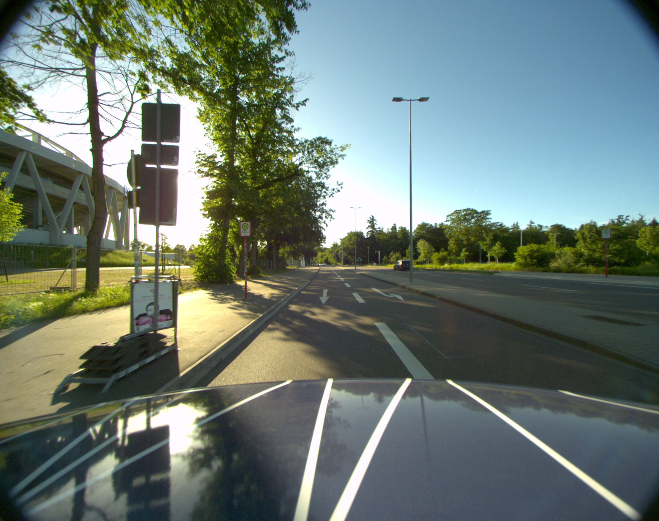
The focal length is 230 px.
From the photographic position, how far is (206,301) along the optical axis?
30.7 feet

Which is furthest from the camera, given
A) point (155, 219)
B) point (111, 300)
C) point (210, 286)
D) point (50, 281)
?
point (50, 281)

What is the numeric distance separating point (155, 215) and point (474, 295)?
35.4ft

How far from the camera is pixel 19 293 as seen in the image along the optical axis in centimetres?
1048

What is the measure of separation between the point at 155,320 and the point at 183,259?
15688 millimetres

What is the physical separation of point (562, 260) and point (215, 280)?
3171 cm

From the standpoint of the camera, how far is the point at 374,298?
1069cm

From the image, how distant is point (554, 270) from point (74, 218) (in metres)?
93.1

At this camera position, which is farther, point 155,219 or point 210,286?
point 210,286

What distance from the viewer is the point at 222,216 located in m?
15.7

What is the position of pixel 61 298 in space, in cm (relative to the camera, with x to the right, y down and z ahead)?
(-985, 128, 846)

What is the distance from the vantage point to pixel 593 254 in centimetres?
2213

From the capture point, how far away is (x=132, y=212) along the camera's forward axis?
345 centimetres

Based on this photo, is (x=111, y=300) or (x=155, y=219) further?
(x=111, y=300)

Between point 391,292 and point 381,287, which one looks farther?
point 381,287

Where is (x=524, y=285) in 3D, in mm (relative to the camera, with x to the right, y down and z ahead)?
(11209, 1285, 13367)

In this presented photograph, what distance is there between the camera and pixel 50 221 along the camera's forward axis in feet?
170

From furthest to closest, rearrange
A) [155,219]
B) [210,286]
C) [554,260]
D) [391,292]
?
[554,260]
[210,286]
[391,292]
[155,219]

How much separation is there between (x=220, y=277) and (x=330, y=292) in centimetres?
794

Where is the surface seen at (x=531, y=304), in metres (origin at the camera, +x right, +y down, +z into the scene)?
(6.61, 1.35, 7.61)

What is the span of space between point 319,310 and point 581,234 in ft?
89.2

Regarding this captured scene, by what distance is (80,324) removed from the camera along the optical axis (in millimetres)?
5854

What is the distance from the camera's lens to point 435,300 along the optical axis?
9.19 m
